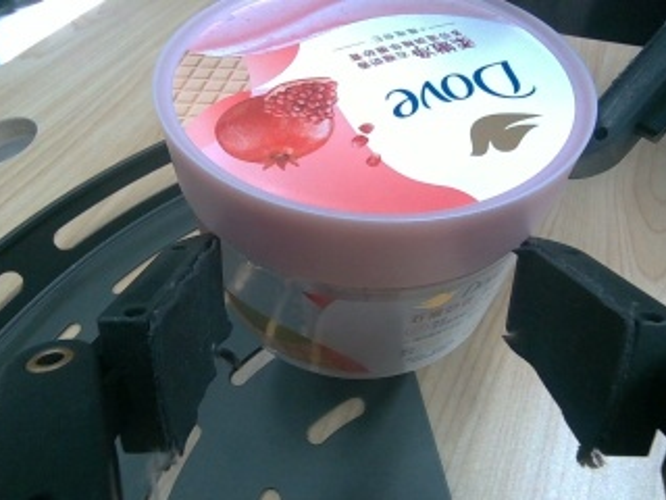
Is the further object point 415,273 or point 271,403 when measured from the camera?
point 271,403

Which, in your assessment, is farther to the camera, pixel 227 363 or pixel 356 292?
pixel 227 363

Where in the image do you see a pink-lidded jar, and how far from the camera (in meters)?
[375,126], 0.080 meters

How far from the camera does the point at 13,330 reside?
20.7 centimetres

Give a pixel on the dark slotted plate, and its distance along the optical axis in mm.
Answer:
(323,438), 172 mm

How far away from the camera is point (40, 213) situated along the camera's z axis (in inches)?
7.92

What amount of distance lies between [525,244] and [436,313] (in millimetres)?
22

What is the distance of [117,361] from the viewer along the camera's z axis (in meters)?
0.07

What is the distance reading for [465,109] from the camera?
83 mm

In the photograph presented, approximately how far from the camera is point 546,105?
0.08 m

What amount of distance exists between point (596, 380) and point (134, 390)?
0.230ft

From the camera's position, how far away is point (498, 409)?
0.575 ft

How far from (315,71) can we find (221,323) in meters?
0.06

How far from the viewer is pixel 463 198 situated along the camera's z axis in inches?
2.76

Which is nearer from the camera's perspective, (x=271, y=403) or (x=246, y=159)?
(x=246, y=159)

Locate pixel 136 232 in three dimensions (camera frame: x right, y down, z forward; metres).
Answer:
(-0.104, -0.009, 0.238)

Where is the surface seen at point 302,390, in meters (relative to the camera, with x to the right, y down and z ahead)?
(-0.012, 0.057, 0.183)

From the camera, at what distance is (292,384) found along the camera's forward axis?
185 millimetres

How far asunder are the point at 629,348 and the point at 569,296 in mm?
12
